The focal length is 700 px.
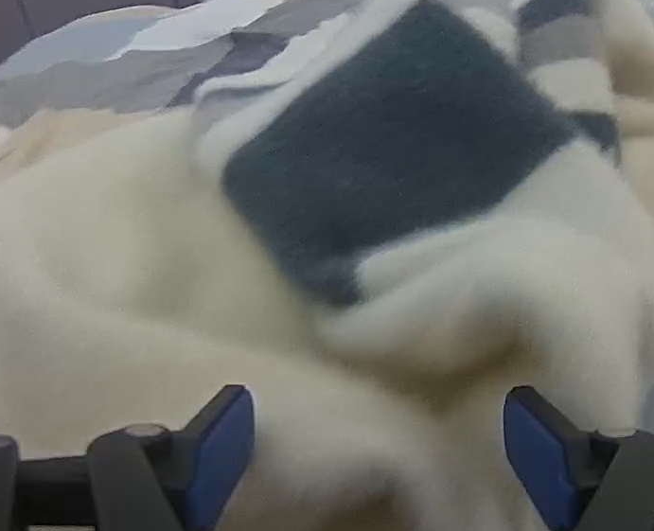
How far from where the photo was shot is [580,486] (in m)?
0.091

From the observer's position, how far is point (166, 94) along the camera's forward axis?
776mm

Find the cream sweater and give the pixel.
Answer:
(140,253)

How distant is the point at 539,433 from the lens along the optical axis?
0.109 meters

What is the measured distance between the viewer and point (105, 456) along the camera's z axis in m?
0.092

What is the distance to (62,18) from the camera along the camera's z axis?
71.12 inches
